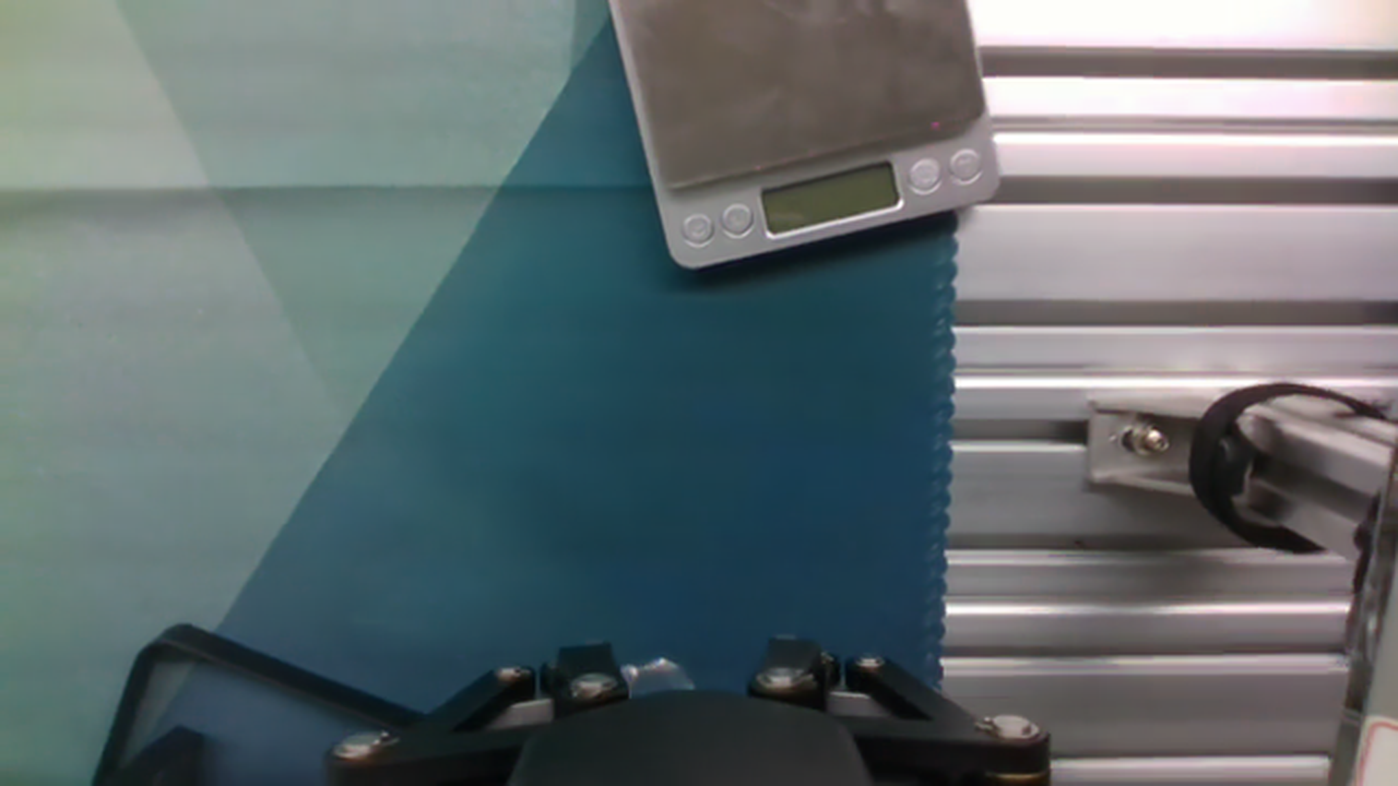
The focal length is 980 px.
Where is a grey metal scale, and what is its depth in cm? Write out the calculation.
Pixel: (798, 121)
Edges: (642, 137), (978, 59)
Size in pixels = sqrt((978 - 642)**2 + (137 - 59)**2) = 345 px
True size ~ 10.3 cm
Depth = focal length * true size / size in pixels = 980 * 10.3 / 345 = 29.3 cm
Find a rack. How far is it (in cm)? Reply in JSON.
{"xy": [197, 677], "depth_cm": 33.6}
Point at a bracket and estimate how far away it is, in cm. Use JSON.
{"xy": [1254, 444], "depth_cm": 29.2}
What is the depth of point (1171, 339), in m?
0.329
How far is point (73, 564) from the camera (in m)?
0.329
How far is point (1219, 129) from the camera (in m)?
0.319
